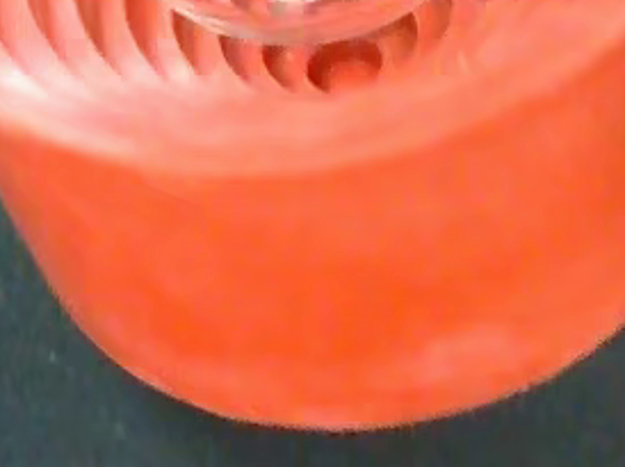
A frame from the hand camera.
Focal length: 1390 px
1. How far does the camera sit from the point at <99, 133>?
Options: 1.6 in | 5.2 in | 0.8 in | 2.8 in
5.2 in
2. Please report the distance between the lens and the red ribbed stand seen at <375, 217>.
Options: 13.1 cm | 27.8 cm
13.1 cm
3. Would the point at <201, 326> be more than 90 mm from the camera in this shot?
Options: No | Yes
Yes
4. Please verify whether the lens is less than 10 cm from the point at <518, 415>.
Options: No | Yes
No
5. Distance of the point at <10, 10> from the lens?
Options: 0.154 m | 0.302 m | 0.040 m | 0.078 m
0.154 m
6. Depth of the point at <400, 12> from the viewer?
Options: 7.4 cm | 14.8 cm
14.8 cm
